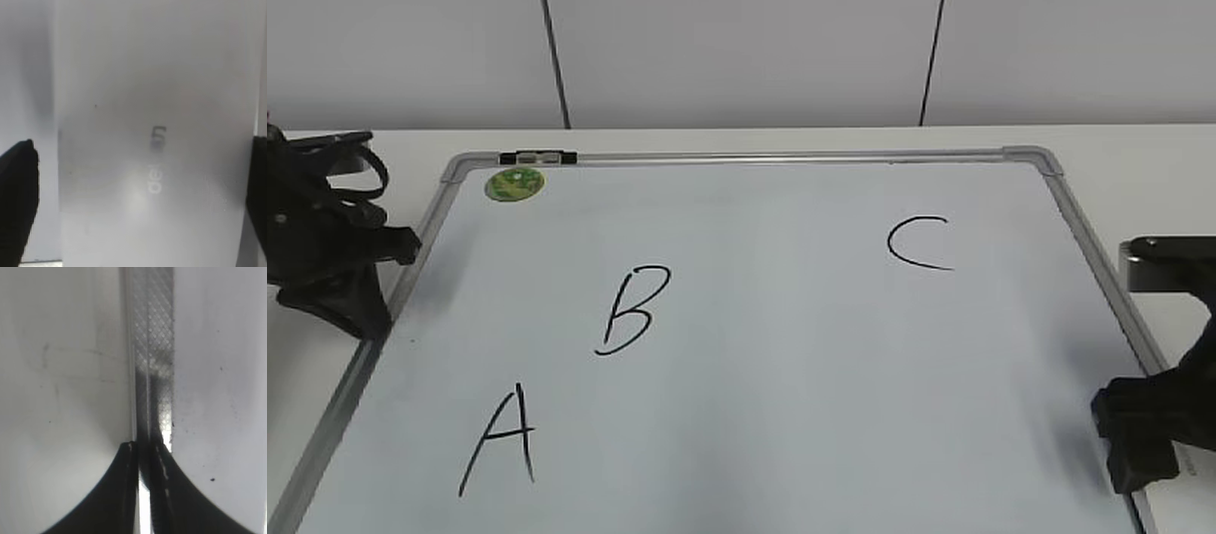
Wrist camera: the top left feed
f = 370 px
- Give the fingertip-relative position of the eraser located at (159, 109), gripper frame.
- right by 0.005 m, up by 0.020 m and forward by 0.000 m
